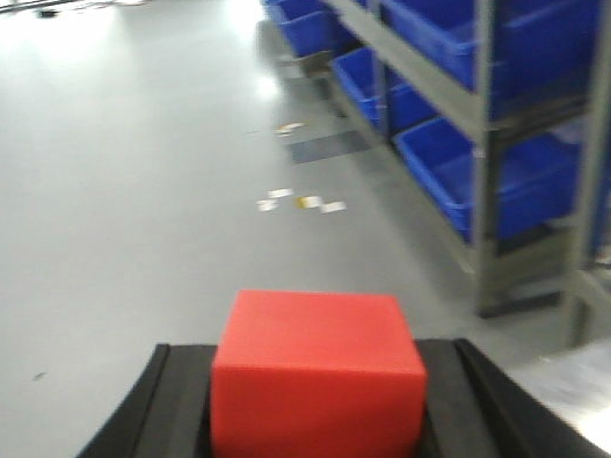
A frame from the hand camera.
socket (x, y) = Socket not found
